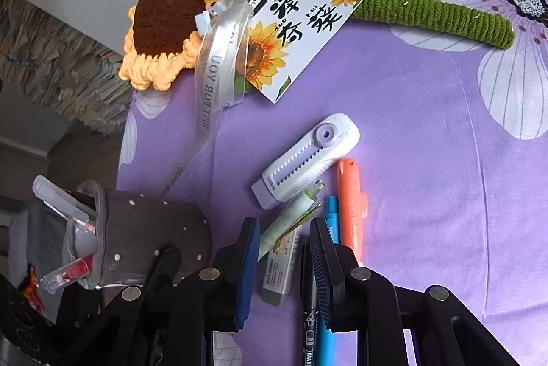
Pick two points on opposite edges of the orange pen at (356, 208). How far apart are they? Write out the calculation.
Actual span: about 1.7 cm
Opposite edges: (338, 210), (368, 208)
Span in pixels = sqrt((368 - 338)^2 + (210 - 208)^2) = 30 px
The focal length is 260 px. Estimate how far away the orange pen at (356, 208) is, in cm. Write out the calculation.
Distance from the camera = focal length * actual span / span in pixels = 260 * 1.7 / 30 = 14.7 cm
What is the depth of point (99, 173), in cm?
139.5
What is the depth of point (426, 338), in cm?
5.4
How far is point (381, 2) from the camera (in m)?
0.15
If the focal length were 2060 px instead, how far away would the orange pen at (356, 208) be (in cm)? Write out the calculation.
Distance from the camera = focal length * actual span / span in pixels = 2060 * 1.7 / 30 = 116.7 cm
